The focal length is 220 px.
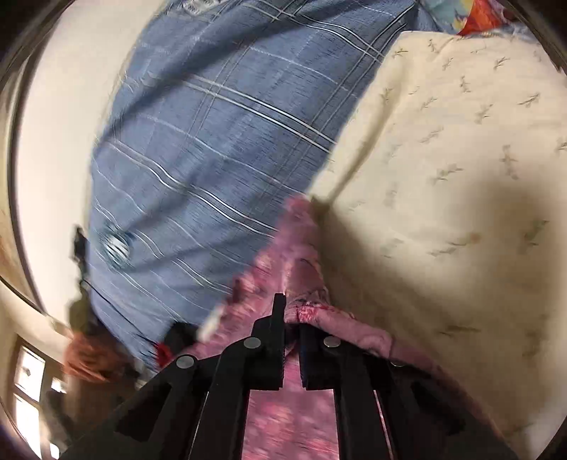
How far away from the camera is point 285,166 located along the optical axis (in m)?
0.282

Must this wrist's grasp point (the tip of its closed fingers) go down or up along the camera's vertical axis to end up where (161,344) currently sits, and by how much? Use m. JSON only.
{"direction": "down", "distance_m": 0.244}

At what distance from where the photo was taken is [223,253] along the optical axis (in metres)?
0.361

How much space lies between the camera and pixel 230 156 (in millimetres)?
282

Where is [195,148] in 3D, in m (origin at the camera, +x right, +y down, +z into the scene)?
(-0.136, -0.138, 0.282)

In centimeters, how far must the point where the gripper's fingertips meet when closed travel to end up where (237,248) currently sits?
24.1

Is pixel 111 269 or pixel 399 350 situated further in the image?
pixel 111 269

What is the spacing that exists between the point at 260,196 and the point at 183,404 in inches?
11.18

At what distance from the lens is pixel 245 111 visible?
250mm

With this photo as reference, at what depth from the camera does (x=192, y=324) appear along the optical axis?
0.464 m

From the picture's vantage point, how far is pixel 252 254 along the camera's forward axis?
14.06 inches

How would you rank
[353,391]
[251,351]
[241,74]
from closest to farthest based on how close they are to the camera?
1. [353,391]
2. [251,351]
3. [241,74]

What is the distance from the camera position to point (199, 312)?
0.439 m

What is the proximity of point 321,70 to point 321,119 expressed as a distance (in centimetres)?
6.9

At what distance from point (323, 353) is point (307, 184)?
0.251m

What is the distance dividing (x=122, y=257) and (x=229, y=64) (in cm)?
45.9

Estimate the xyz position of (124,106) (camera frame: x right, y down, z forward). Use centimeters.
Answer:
(-29.3, -24.4, 25.4)

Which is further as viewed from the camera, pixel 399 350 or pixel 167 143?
pixel 167 143

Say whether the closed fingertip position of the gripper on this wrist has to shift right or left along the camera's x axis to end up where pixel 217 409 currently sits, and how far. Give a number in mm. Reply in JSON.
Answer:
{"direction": "left", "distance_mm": 21}

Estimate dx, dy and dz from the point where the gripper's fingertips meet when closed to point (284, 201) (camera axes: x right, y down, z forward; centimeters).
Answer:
(-0.6, -9.3, 17.9)

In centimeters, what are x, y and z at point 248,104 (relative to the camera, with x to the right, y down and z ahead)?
(-5.1, -18.1, 24.5)

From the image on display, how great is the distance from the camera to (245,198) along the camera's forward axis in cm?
31.1

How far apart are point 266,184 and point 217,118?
4.76 inches

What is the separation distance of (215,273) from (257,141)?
0.793 feet

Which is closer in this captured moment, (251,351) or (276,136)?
(251,351)

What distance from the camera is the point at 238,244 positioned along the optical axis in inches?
13.78

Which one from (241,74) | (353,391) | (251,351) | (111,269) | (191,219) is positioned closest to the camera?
(353,391)
